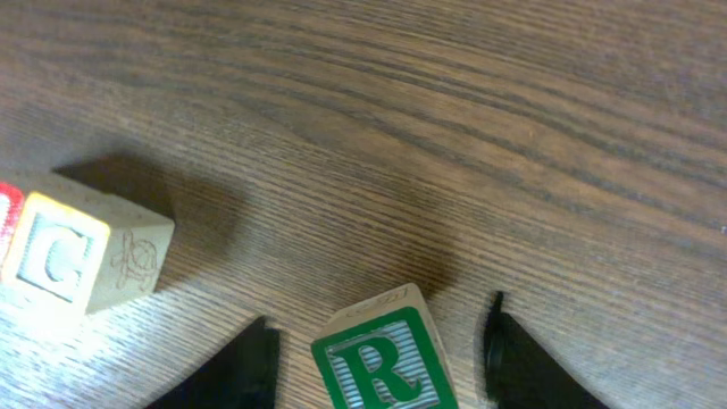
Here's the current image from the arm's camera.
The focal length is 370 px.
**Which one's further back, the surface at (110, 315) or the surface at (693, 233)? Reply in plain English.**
For the surface at (110, 315) versus the surface at (693, 233), the deeper object is the surface at (110, 315).

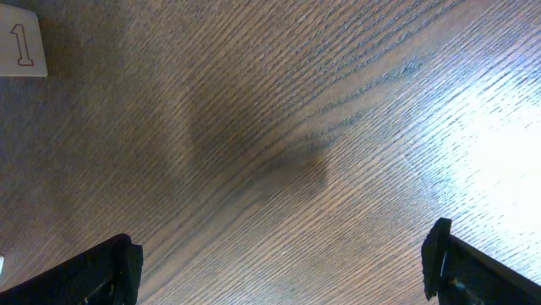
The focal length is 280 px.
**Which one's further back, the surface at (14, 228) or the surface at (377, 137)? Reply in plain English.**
For the surface at (14, 228) versus the surface at (377, 137), the deeper object is the surface at (14, 228).

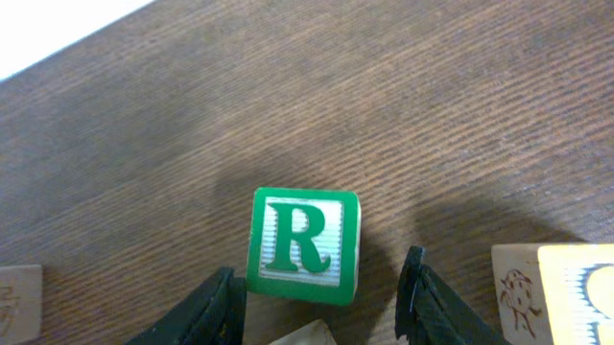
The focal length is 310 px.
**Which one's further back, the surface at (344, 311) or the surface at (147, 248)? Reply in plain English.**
For the surface at (344, 311) versus the surface at (147, 248), the deeper object is the surface at (147, 248).

